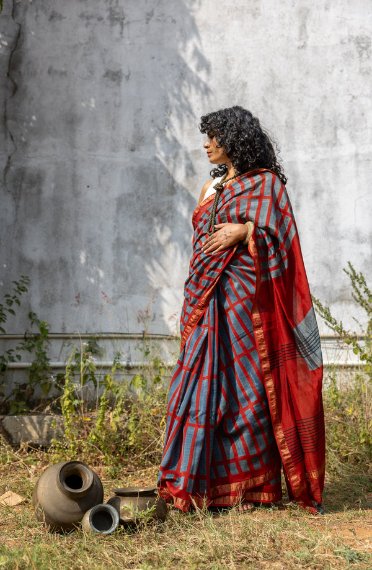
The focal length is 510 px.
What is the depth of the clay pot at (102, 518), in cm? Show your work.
Edges: (81, 521), (119, 521)
Actual span: about 17.1 cm
Apparent span = 119 - 81 = 38 px
Depth = focal length * actual span / apparent span = 510 * 17.1 / 38 = 229.5 cm
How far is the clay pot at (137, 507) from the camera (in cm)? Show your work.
Edges: (107, 503), (163, 500)
Actual span: about 26.6 cm
Apparent span = sqrt((163 - 107)^2 + (503 - 500)^2) = 56 px
Depth = focal length * actual span / apparent span = 510 * 26.6 / 56 = 242.2 cm
